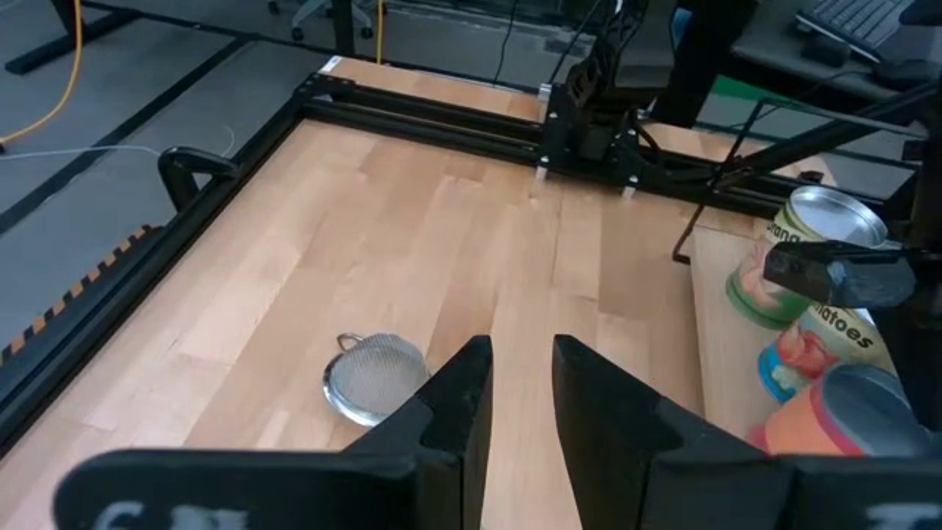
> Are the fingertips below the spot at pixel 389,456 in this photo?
no
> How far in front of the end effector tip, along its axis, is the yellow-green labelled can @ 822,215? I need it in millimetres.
245 mm
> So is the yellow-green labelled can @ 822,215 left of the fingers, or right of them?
right
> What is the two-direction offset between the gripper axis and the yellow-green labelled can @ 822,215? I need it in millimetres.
right 245 mm and down 26 mm
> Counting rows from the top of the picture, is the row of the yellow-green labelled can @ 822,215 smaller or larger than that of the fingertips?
smaller
